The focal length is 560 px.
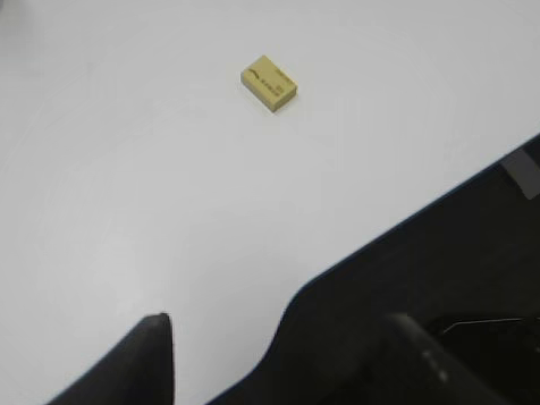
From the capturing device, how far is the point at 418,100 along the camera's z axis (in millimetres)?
362

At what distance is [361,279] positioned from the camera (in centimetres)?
102.8

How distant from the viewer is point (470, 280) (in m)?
1.034

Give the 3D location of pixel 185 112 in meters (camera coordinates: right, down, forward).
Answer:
(-0.054, -0.057, 0.353)

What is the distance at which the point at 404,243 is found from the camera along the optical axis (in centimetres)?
105.6

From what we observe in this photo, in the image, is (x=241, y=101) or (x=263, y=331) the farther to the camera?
(x=241, y=101)

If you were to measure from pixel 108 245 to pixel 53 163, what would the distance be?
0.063m

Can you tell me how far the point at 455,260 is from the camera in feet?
3.436

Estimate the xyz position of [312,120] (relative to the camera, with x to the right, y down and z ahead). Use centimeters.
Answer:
(2.7, -5.2, 35.4)

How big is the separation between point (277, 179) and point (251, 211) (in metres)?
0.026

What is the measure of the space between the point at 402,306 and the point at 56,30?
804 millimetres

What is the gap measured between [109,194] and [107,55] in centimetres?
9.9

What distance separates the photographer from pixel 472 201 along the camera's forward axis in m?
1.091

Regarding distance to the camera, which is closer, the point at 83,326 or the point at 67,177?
the point at 83,326

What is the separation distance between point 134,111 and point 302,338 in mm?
714

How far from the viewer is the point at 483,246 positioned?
3.472 ft

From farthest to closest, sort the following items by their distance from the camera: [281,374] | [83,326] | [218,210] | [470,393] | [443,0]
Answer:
[281,374] > [443,0] > [218,210] > [83,326] > [470,393]

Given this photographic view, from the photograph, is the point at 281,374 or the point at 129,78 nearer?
the point at 129,78

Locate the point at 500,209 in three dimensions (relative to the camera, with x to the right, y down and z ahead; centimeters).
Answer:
(44.4, 1.3, 108.7)

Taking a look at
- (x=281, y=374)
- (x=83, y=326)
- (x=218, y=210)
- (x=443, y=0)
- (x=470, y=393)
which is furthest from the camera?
(x=281, y=374)

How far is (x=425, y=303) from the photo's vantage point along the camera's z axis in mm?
1016

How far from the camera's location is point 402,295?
1019mm

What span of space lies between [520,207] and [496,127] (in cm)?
81.0
